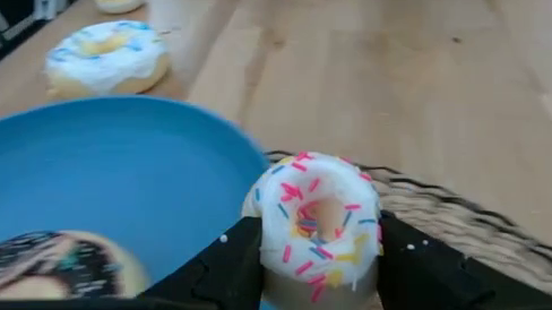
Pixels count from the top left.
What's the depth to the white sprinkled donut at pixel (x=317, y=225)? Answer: approximately 9.8 cm
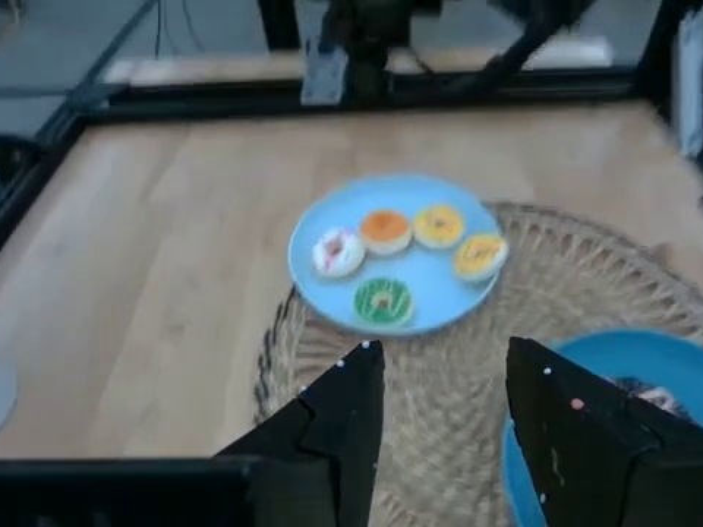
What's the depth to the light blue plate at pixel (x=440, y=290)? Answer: approximately 39.3 cm
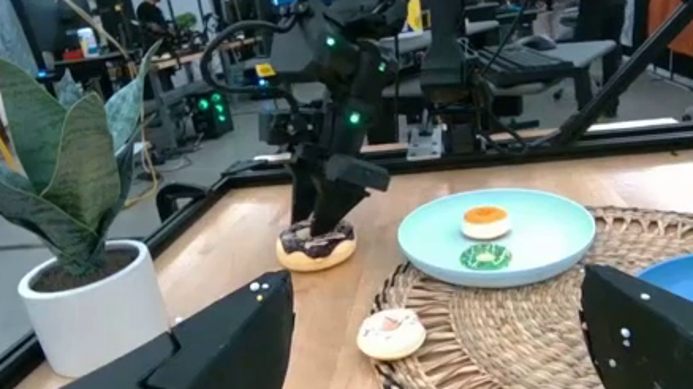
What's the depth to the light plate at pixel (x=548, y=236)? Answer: approximately 47.9 cm
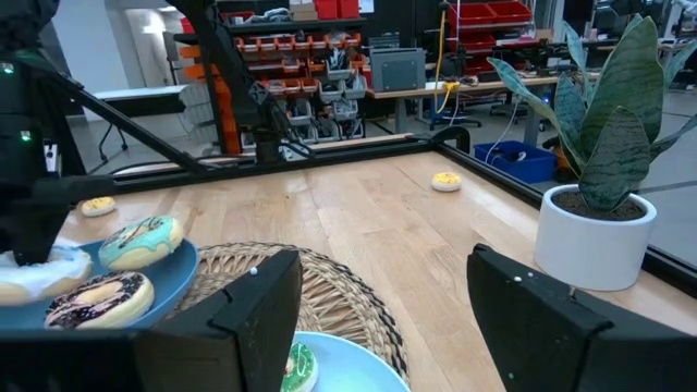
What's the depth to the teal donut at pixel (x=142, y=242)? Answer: approximately 35.3 cm
